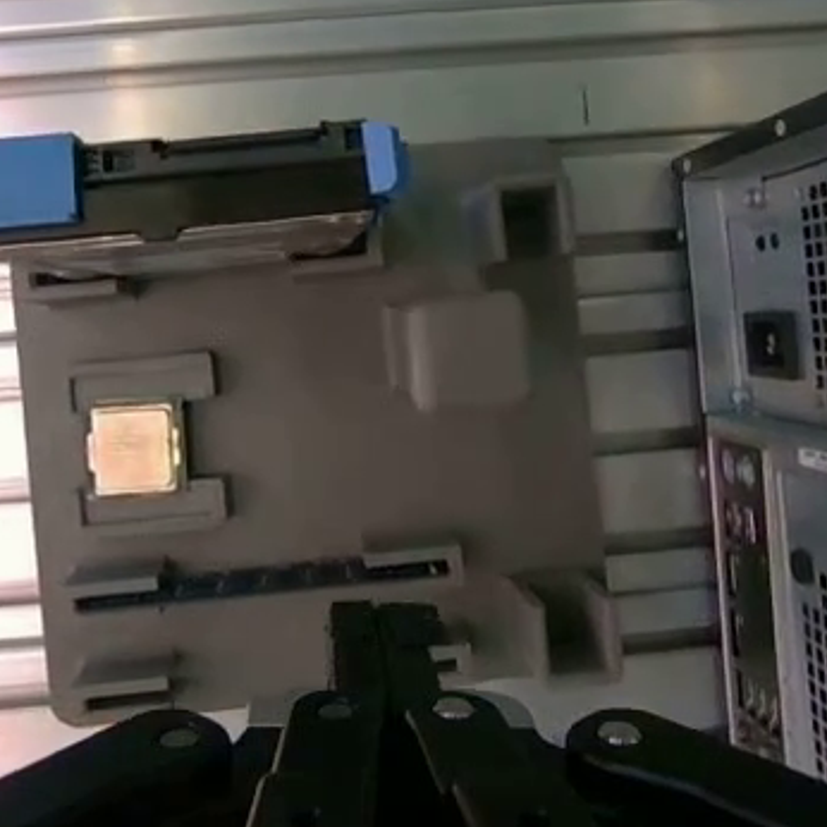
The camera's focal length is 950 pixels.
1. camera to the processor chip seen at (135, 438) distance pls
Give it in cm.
roughly 35.1 centimeters
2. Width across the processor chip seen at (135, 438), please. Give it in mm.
roughly 34 millimeters
